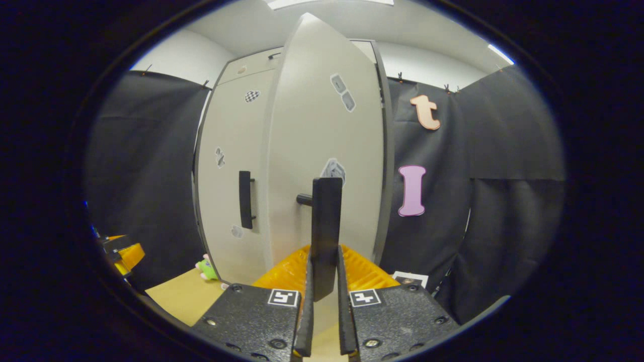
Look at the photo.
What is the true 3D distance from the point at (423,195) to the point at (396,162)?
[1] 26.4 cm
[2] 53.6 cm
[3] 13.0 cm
[1]

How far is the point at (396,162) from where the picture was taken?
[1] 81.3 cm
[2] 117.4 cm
[1]

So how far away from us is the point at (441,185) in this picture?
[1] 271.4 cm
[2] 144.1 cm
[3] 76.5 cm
[3]

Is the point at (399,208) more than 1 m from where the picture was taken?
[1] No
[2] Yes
[1]

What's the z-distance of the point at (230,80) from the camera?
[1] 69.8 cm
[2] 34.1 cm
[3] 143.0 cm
[2]

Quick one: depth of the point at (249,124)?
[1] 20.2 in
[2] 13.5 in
[2]

